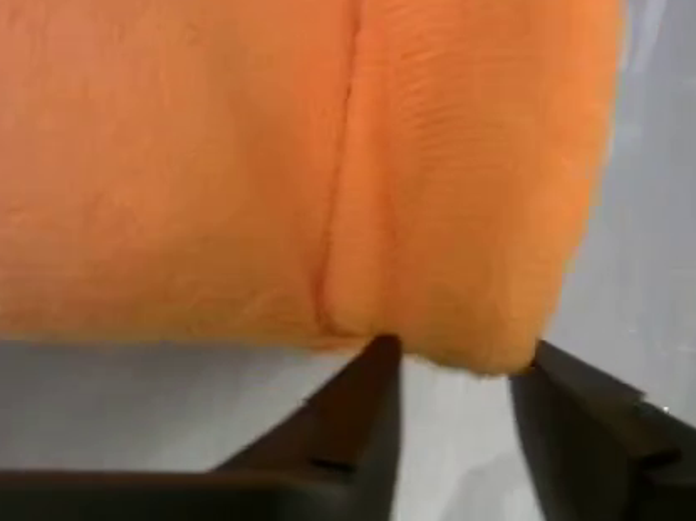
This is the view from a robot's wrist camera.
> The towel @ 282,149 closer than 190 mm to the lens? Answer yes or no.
Yes
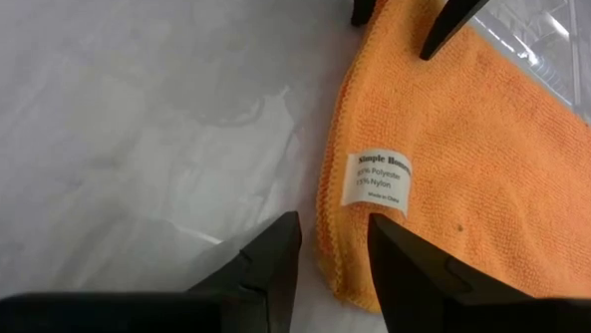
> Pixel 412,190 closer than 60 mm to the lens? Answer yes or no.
No
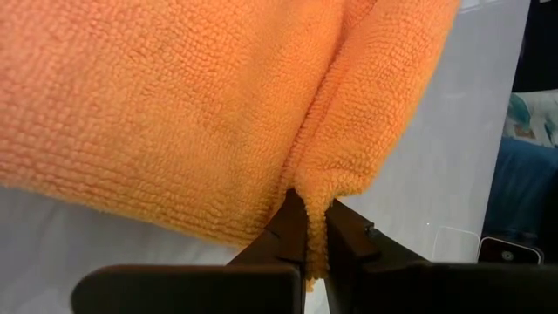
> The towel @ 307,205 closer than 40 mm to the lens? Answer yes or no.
No
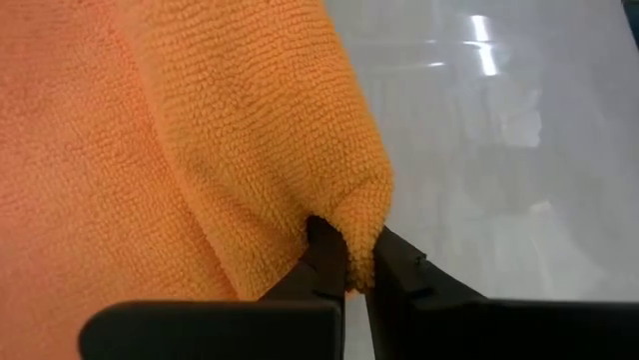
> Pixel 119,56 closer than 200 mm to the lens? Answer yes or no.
Yes
